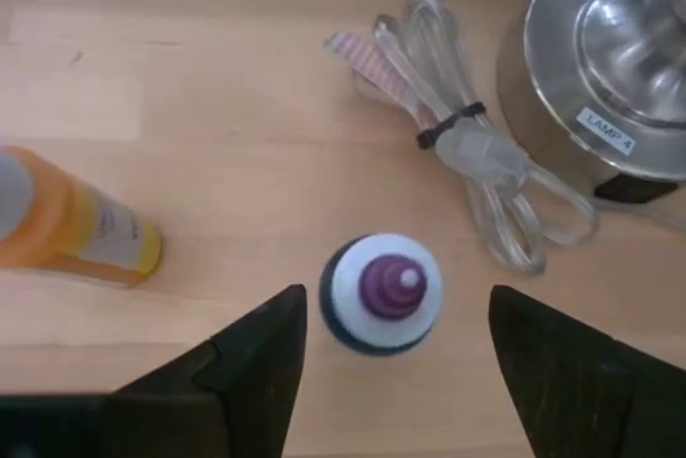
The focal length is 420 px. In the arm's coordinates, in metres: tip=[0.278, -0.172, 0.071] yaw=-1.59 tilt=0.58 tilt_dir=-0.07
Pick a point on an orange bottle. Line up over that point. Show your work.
Orange bottle: pixel (36, 221)
Going straight down, the gripper lands at: (411, 305)
Gap right in the image: about -0.099 m
Gap up in the image: about 0.021 m
Image right, in the arm's axes = (cos(yaw), sin(yaw)) = (cos(-1.59), sin(-1.59)) = (-0.019, -1.000)
Image up, in the arm's axes = (-sin(yaw), cos(yaw)) = (1.000, -0.019)
Move = gap right * image right + gap up * image up = -0.099 * (-0.019, -1.000) + 0.021 * (1.000, -0.019) = (0.023, 0.099) m
Target = tip + move = (0.278, -0.172) + (0.023, 0.099) = (0.301, -0.073) m
Distance to move = sqrt(0.023^2 + 0.099^2) = 0.102 m
Lined up to begin with (within 0.02 m)? 0.102 >= 0.02, so no
